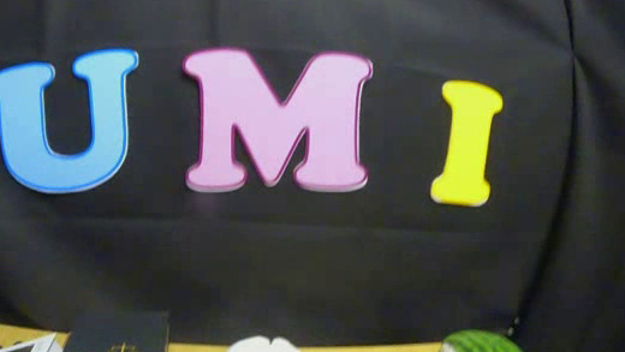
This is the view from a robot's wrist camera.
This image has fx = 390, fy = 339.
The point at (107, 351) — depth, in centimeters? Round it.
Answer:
about 48 centimeters
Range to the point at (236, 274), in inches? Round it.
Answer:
about 31 inches
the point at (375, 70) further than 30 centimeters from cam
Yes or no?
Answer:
yes
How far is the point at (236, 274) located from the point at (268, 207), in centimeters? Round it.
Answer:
about 18 centimeters
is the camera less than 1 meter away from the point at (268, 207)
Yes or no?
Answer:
yes
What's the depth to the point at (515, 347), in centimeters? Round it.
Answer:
about 53 centimeters
